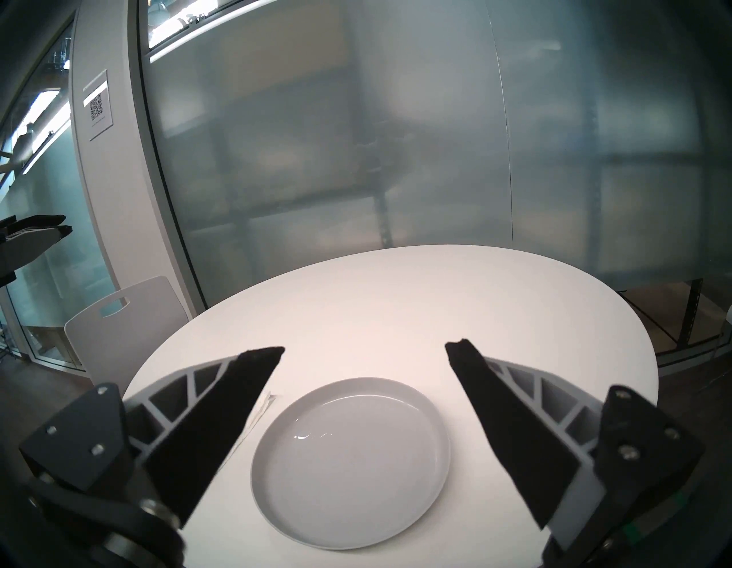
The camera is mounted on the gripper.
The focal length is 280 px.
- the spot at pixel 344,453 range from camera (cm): 25.4
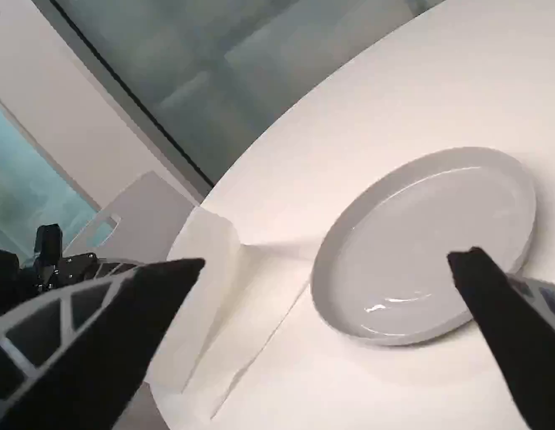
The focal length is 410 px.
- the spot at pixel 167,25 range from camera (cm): 114.6
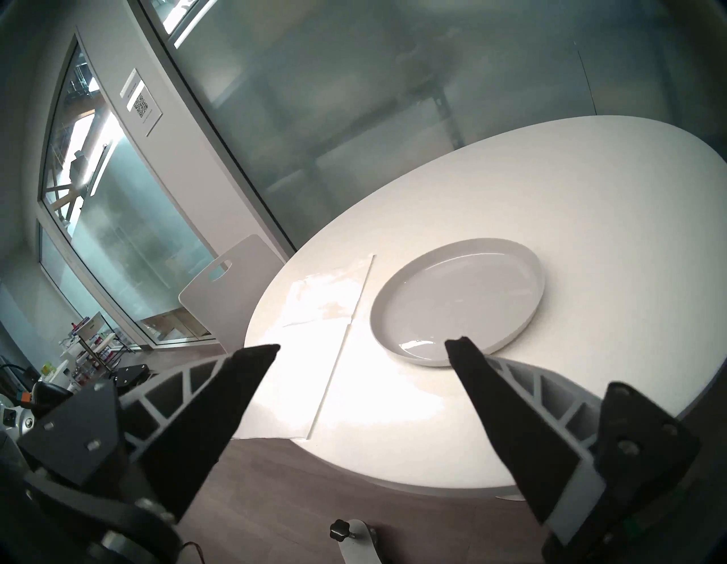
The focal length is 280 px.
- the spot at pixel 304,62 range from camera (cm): 90.3
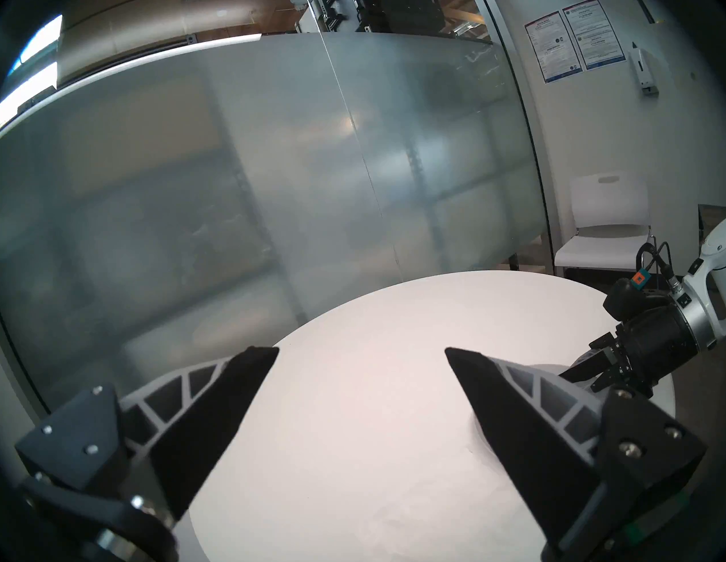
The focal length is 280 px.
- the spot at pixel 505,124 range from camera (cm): 151.5
